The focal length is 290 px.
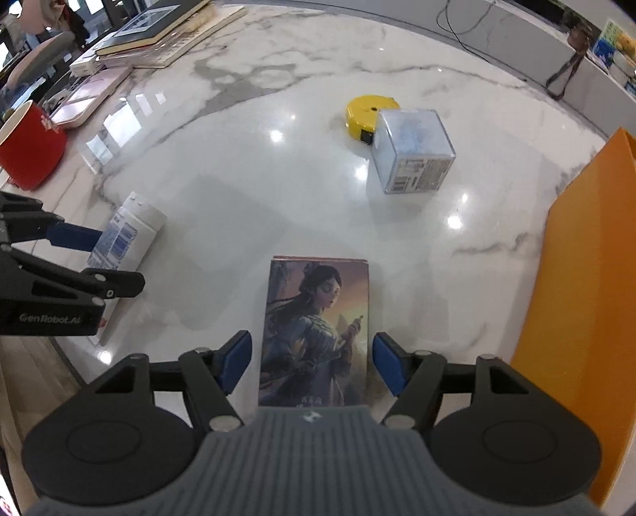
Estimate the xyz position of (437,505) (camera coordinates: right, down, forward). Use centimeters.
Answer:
(1.9, 3.7, 3.2)

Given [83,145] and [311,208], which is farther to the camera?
[83,145]

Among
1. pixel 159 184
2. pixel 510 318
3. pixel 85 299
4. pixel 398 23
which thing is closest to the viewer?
pixel 85 299

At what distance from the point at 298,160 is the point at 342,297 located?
0.433 feet

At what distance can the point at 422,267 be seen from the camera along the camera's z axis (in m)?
0.190

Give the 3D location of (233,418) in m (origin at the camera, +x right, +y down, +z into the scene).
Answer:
(-0.018, 0.033, 0.058)

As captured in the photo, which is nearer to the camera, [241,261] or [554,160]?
[241,261]

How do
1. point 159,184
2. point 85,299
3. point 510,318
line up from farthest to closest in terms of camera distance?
point 159,184 → point 510,318 → point 85,299

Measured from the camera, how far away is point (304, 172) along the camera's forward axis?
222 mm

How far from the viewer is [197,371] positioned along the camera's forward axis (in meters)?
0.079

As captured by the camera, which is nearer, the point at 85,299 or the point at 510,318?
the point at 85,299

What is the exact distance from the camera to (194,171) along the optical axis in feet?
0.749

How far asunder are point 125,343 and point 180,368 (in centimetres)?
13.5

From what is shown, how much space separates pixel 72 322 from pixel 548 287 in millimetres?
281

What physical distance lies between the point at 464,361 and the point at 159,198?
25.9 centimetres

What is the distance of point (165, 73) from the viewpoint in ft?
0.999

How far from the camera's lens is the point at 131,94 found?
293 mm

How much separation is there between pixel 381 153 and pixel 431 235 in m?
0.068

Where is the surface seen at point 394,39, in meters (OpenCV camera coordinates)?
(0.114, -0.318, 0.314)

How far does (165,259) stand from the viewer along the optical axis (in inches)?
7.85

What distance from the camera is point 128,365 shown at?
72 millimetres

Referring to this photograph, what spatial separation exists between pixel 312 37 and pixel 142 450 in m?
0.442

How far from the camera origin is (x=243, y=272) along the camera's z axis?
0.193 m
